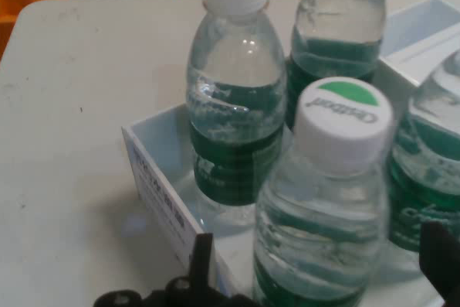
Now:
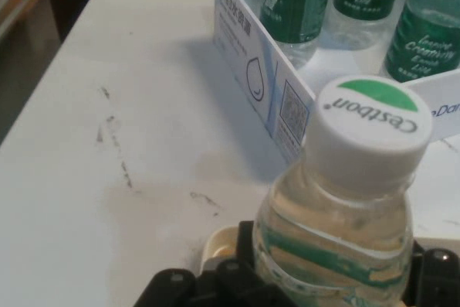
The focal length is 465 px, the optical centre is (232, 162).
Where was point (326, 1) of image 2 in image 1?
[279, 151]
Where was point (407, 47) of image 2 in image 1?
[403, 214]
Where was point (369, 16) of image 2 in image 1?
hidden
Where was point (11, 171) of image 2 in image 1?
out of view
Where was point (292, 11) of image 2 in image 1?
[237, 175]
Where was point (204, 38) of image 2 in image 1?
[125, 192]
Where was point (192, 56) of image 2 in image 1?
[112, 229]
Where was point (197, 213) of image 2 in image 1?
out of view
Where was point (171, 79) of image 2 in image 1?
[86, 278]
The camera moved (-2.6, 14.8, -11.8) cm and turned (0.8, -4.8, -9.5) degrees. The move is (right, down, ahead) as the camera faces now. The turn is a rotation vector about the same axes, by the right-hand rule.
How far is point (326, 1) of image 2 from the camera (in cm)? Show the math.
Same point in image 1: (279, 151)
Lens distortion: small
Corrected for the turn = (279, 151) rotated by (-0.8, 4.8, 9.5) degrees = (319, 169)
Disparity in y = 169 − 1 = 168 px
Pixels from centre = 169 − 162 = 7 px
Depth = (focal length × move down − pixels from centre × move ahead) ÷ disparity = (465 × 14.8 − 7 × (-11.8)) ÷ 168 = (6882 − (-82.6)) ÷ 168 = 6964.6 ÷ 168 = 41.5 cm
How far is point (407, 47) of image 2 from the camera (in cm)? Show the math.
Same point in image 1: (403, 214)
Lens distortion: small
Corrected for the turn = (403, 214) rotated by (-0.8, 4.8, 9.5) degrees = (437, 254)
Disparity in y = 254 − 47 = 207 px
Pixels from centre = 254 − 162 = 92 px
Depth = (focal length × move down − pixels from centre × move ahead) ÷ disparity = (465 × 14.8 − 92 × (-11.8)) ÷ 207 = (6882 − (-1085.6)) ÷ 207 = 7967.6 ÷ 207 = 38.5 cm
